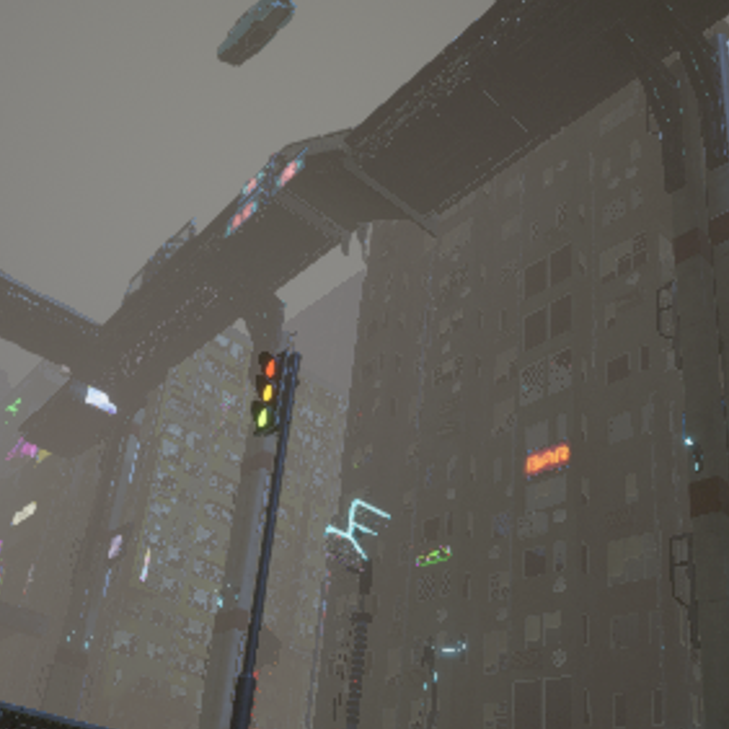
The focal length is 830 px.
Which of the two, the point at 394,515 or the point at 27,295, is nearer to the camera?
the point at 394,515

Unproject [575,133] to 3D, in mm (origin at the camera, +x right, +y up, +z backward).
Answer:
(10089, 10974, -46889)

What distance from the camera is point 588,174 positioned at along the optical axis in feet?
152

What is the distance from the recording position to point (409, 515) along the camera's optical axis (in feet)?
145

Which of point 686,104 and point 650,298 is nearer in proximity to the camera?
point 686,104

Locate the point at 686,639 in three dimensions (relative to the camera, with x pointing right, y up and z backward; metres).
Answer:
(11.38, -10.06, -30.32)

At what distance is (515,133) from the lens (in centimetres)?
3614

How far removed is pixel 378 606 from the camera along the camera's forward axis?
41738 mm

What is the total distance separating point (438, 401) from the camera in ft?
146

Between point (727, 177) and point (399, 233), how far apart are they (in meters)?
27.0

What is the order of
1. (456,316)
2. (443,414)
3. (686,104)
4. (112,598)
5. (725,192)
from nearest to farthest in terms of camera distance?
(725,192), (686,104), (443,414), (456,316), (112,598)

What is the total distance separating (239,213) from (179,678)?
43075 mm

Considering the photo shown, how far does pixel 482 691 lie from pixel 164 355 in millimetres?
31367

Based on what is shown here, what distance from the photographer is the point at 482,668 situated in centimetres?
3579

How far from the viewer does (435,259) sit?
50.8 metres

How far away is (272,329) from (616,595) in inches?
966

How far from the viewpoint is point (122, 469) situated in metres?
58.9

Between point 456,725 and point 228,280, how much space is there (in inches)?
1089

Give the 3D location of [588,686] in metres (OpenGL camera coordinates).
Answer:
(8.34, -12.25, -31.01)

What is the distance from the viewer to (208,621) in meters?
71.5

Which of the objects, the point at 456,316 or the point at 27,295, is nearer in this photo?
the point at 456,316

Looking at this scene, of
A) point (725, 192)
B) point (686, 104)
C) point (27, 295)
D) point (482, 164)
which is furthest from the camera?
point (27, 295)

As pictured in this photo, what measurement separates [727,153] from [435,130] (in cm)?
1083
